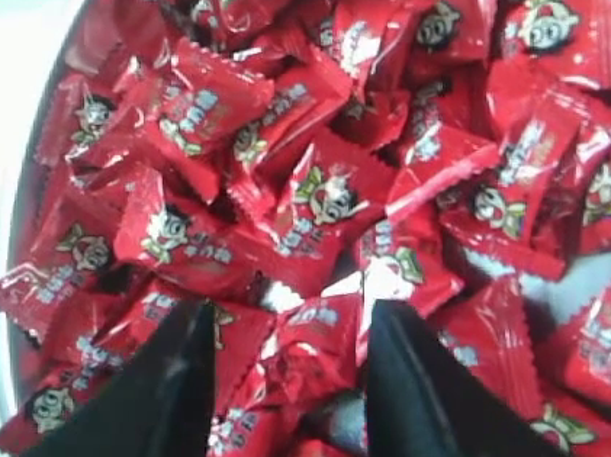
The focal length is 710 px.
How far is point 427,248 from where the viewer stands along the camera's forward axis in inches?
6.98

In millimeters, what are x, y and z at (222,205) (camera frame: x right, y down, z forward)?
(-24, -7, 208)

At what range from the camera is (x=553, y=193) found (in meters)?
0.158

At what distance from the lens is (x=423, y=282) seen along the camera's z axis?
17.1 cm

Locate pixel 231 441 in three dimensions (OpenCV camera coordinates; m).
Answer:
(-0.019, 0.056, 0.195)

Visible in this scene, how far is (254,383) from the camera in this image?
196 millimetres

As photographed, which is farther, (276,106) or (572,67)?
(276,106)

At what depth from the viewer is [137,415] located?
0.270ft

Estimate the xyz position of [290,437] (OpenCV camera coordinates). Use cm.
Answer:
(-0.4, 5.6, 19.9)

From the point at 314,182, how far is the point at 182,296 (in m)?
0.054

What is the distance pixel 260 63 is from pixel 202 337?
0.341ft

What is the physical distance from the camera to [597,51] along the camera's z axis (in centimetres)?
14.9

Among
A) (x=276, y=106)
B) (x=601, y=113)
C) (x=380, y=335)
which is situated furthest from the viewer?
(x=276, y=106)

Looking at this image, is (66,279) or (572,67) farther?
(66,279)

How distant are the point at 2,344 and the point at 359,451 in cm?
11.4

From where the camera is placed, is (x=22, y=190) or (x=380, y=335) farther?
(x=22, y=190)

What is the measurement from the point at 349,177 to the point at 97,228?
0.301 feet

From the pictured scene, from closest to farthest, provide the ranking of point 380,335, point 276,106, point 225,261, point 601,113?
point 380,335, point 601,113, point 276,106, point 225,261

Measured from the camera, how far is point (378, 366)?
0.108 m

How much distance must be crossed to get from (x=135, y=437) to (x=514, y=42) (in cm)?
12.6

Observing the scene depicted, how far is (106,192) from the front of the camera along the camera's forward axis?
8.59 inches

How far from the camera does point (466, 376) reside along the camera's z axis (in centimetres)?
9.3

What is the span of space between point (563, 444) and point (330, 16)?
11.6cm
